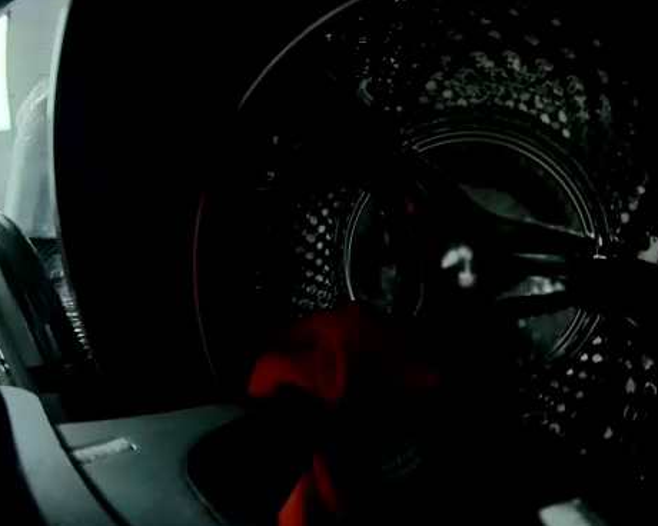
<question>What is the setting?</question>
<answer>It is the dark inside of what looks like a front-loading washing machine or dryer.</answer>
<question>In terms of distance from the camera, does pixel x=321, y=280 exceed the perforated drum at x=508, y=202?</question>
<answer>Yes.</answer>
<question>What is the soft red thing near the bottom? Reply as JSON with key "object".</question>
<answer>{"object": "cloth"}</answer>
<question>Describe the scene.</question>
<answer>The view is dark and looks into a round metal drum dotted with holes, with a three-armed shape at its back. Red fabric lies toward the bottom, near a dark and grey part in the foreground. A brighter area shows at the left edge.</answer>
